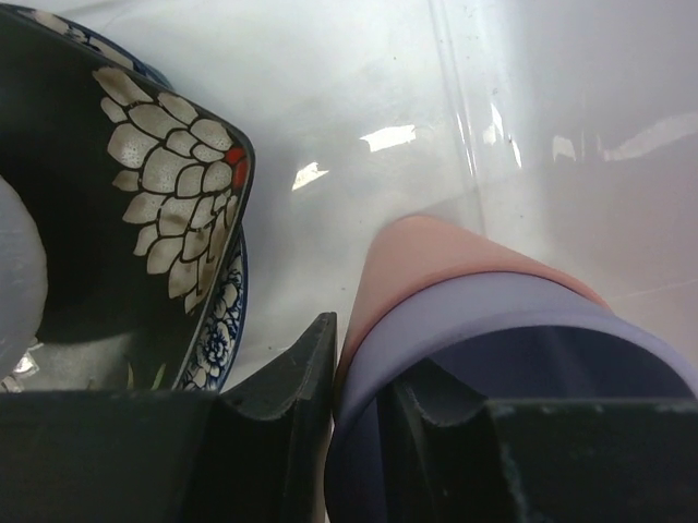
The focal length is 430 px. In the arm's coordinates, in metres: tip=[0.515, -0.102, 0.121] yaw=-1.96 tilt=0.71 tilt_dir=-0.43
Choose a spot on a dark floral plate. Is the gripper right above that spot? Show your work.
Dark floral plate: pixel (185, 162)
Spot straight below the gripper: (353, 319)
Gap right in the picture ≈ -0.067 m
Gap up in the picture ≈ 0.056 m
Picture right, in the arm's axes = (cos(yaw), sin(yaw)) = (cos(-1.96), sin(-1.96)) = (-0.379, -0.925)
Picture up, in the arm's axes = (-sin(yaw), cos(yaw)) = (0.925, -0.379)
Move = gap right × picture right + gap up × picture up = -0.067 × (-0.379, -0.925) + 0.056 × (0.925, -0.379) = (0.077, 0.041) m
Goal = tip + move = (0.515, -0.102) + (0.077, 0.041) = (0.592, -0.061) m
Length of the move = √(0.077² + 0.041²) = 0.087 m
Lined up (within 0.02 m)? 0.087 ≥ 0.02, so no
